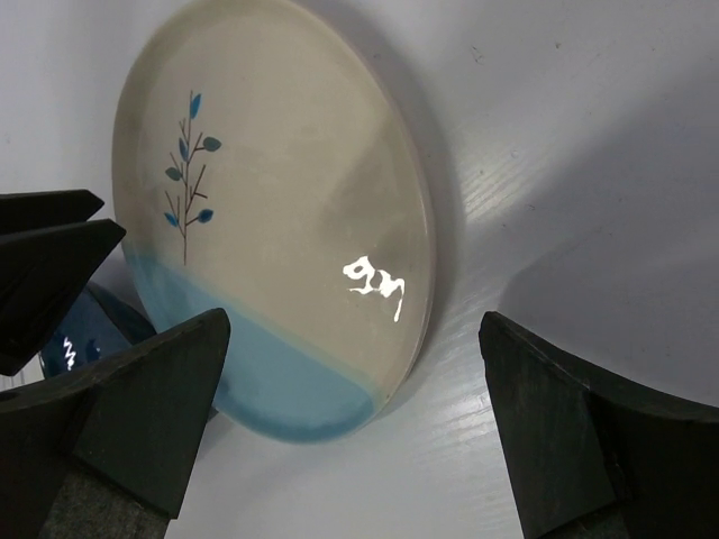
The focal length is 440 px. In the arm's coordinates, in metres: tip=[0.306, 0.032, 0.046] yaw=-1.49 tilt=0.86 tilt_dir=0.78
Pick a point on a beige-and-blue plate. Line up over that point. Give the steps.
Beige-and-blue plate: at (273, 204)
Where the gripper would land: (399, 299)
Gap right in the picture ~ -0.068 m
Gap up in the picture ~ 0.033 m
Picture right, in the arm's axes = (cos(yaw), sin(yaw)) = (cos(-1.49), sin(-1.49)) = (0.081, -0.997)
Picture up, in the arm's axes = (-sin(yaw), cos(yaw)) = (0.997, 0.081)
Move = gap right * picture right + gap up * picture up = -0.068 * (0.081, -0.997) + 0.033 * (0.997, 0.081) = (0.027, 0.070) m
Goal = tip + move = (0.306, 0.032) + (0.027, 0.070) = (0.333, 0.102) m
Distance to move = sqrt(0.027**2 + 0.070**2) = 0.075 m
Lined up before the move (within 0.02 m)? 0.075 >= 0.02, so no
